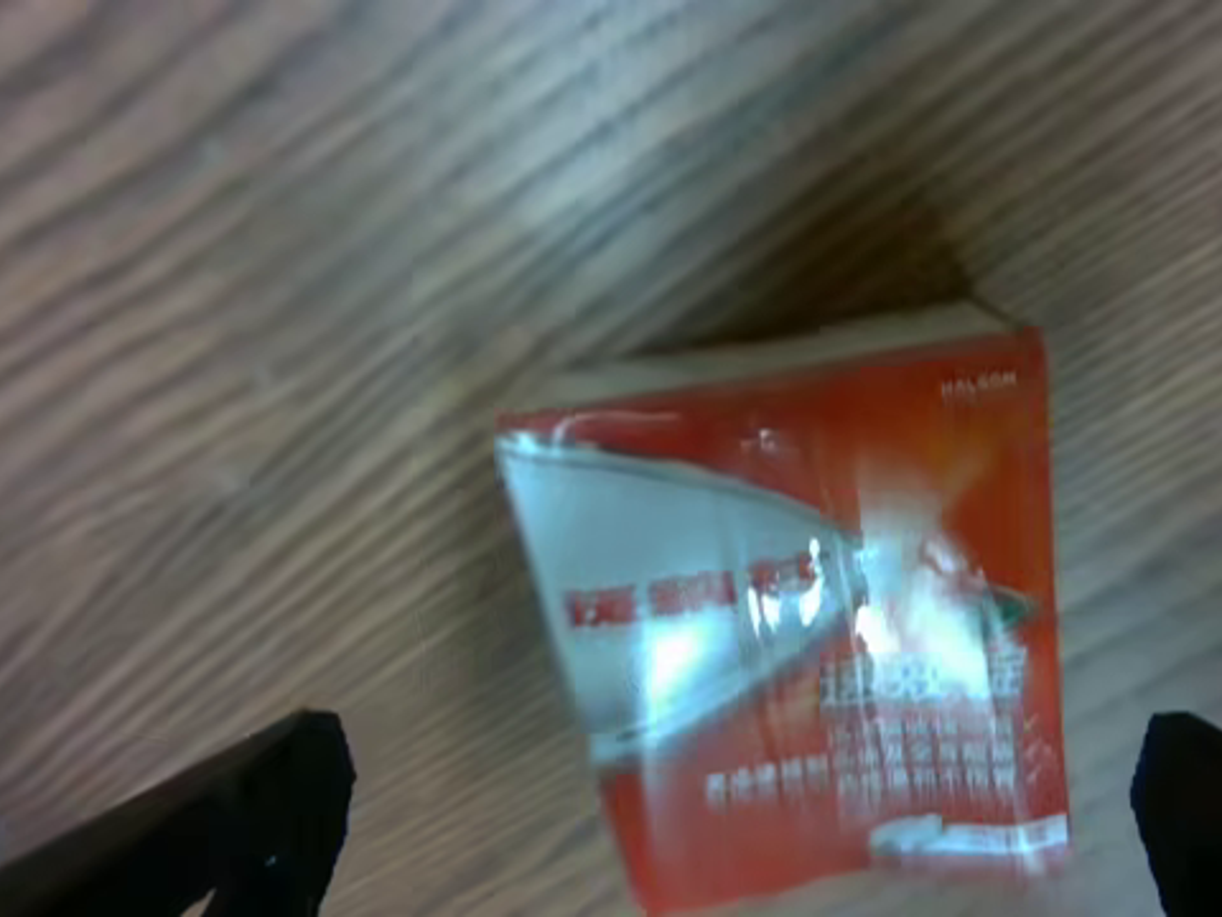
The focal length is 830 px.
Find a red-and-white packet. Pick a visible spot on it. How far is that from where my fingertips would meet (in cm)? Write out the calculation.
Where the fingertips would meet: pixel (729, 759), depth ≈ 9.5 cm
Red-and-white packet: pixel (785, 518), depth ≈ 10.8 cm
Forward = object depth − fingertip depth = 10.8 − 9.5 = 1.3 cm
Right of the fingertips ≈ 0.7 cm
Down from the fingertips ≈ -2.7 cm
Distance = √(forward² + right² + down²) = √(1.3² + 0.7² + (-2.7)²) = 3.1 cm
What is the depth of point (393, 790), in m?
0.165
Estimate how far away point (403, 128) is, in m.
0.120
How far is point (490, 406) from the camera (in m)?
0.135
